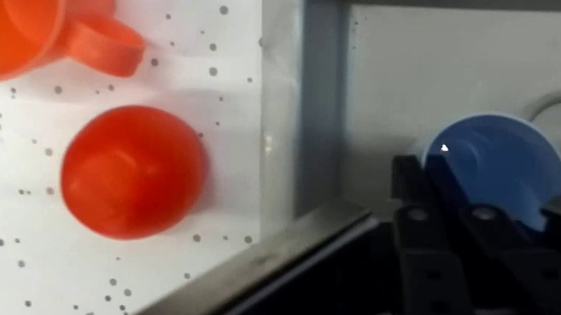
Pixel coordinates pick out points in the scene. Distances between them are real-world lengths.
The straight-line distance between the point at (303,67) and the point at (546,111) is 11.8 centimeters.
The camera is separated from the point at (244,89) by 20.1 centimeters.
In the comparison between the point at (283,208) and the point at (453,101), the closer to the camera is the point at (283,208).
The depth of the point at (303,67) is 19.0 centimeters.
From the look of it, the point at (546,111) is 22.9 centimeters from the camera.
